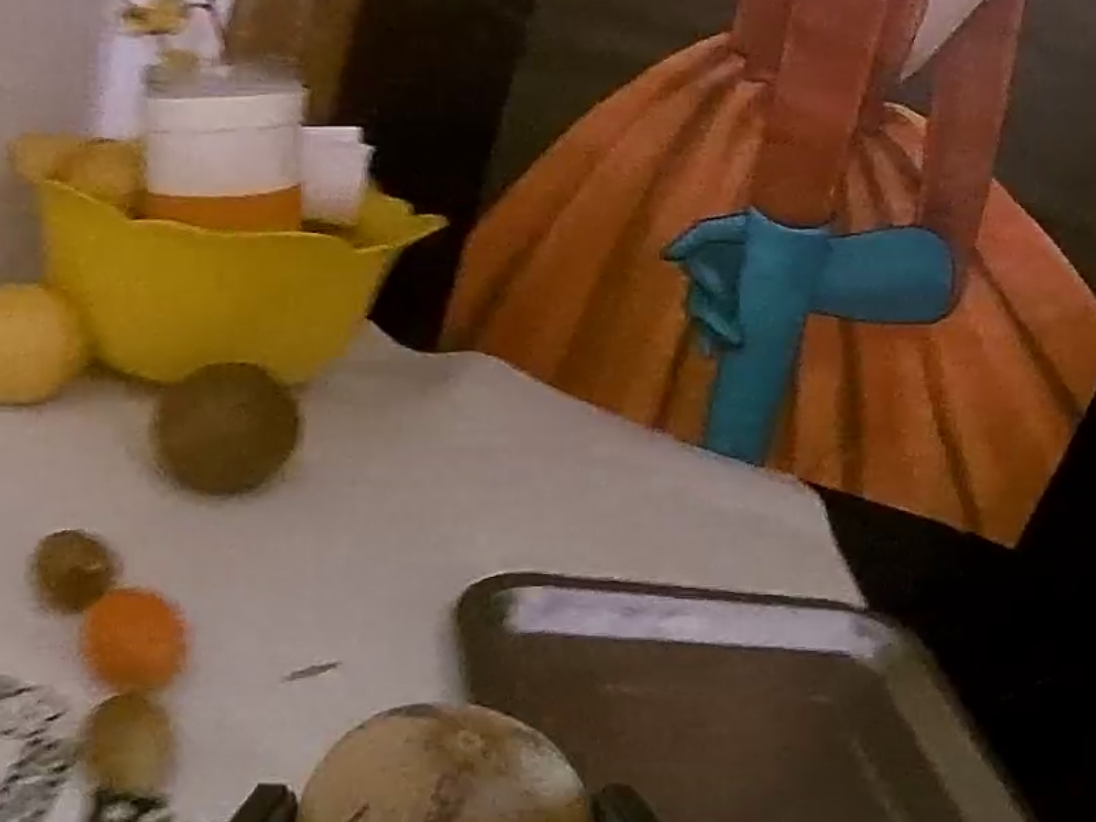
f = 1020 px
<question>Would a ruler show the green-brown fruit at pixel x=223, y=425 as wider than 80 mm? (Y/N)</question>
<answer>N.</answer>
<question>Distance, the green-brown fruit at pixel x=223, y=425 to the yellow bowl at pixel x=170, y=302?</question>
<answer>About 76 mm.</answer>
